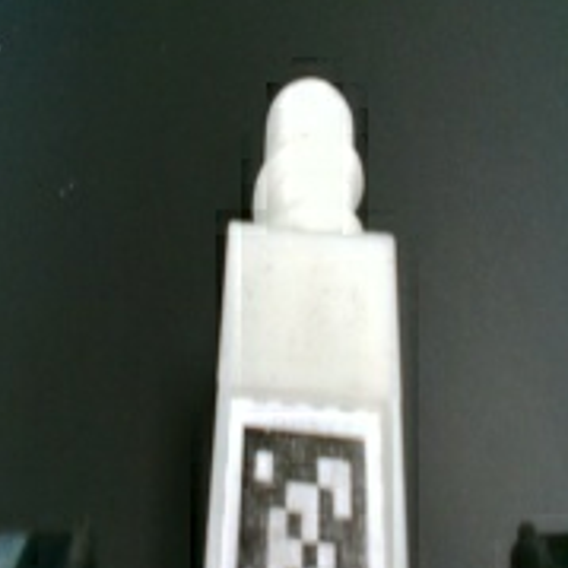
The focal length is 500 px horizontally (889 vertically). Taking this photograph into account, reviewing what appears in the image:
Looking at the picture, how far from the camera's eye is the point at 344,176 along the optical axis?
102 millimetres

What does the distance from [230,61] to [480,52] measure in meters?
0.07

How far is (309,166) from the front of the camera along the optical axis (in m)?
0.10

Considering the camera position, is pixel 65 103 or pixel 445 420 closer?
pixel 445 420

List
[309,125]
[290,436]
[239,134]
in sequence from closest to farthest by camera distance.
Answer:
1. [290,436]
2. [309,125]
3. [239,134]

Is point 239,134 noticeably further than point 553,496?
Yes

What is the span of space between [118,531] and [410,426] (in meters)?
0.07

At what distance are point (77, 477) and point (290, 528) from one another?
0.185 ft

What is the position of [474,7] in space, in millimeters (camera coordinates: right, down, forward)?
(56, -46, 152)

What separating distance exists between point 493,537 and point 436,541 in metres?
0.01

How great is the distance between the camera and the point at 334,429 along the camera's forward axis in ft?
0.27

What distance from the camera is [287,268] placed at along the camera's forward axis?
9.0 cm

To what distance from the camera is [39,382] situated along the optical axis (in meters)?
0.12

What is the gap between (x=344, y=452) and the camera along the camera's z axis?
0.08 m

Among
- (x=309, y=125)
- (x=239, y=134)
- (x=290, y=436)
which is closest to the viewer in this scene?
(x=290, y=436)

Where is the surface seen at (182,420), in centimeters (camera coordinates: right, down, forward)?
(-2.3, 1.7, 11.3)

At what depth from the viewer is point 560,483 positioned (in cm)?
11.1

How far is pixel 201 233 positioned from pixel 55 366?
0.04m

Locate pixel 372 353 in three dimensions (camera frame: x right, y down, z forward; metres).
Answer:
(0.015, 0.007, 0.085)

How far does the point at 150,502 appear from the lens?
0.11m

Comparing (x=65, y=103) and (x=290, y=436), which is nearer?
(x=290, y=436)

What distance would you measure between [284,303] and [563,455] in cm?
7.0

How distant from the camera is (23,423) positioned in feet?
0.37
